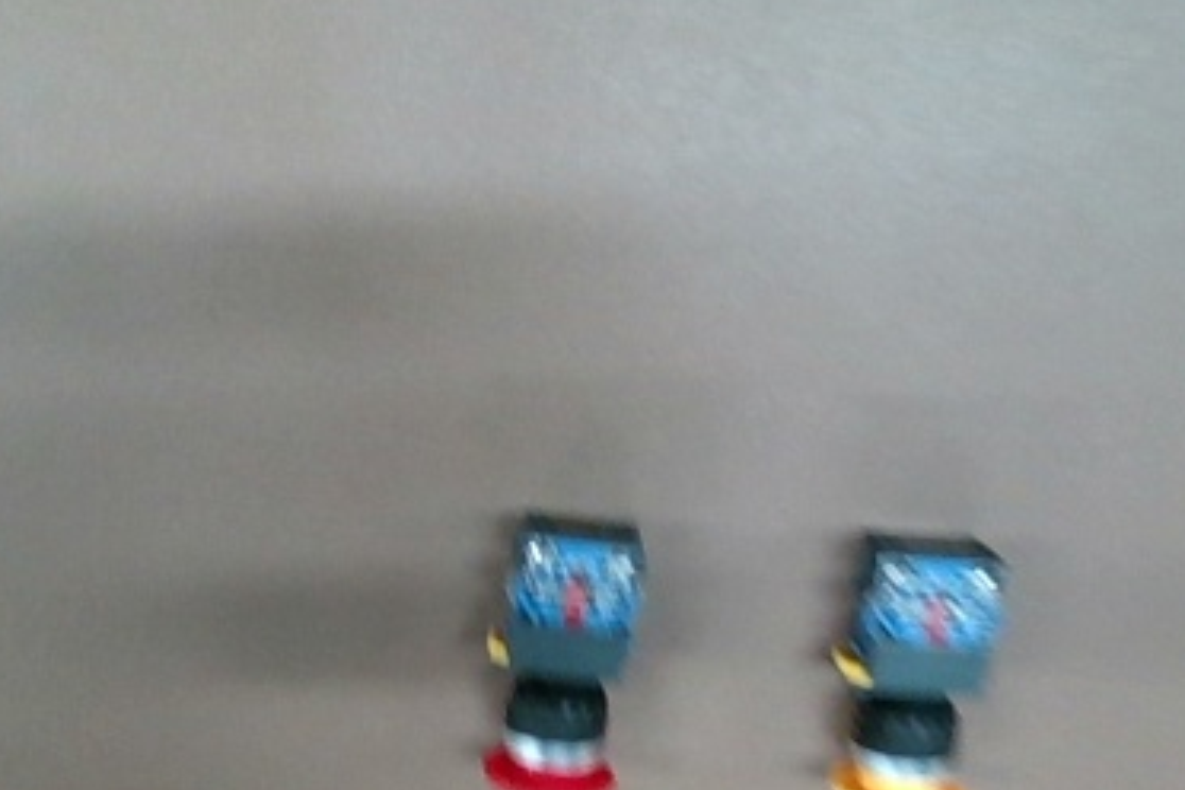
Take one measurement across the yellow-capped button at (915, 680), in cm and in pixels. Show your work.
Physical span ≈ 3.8 cm
Edge pixels: (836, 668), (978, 691)
Span in the image = √((978 − 836)² + (691 − 668)²) = 144 px
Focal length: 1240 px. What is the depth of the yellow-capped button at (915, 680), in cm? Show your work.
Depth = focal length × physical span ÷ span in the image = 1240 × 3.8 ÷ 144 = 32.7 cm
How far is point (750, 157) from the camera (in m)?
0.31
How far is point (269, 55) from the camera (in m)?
0.31
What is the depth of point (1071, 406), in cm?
33.1
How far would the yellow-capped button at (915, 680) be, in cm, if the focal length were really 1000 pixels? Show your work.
Depth = focal length × physical span ÷ span in the image = 1000 × 3.8 ÷ 144 = 26.4 cm
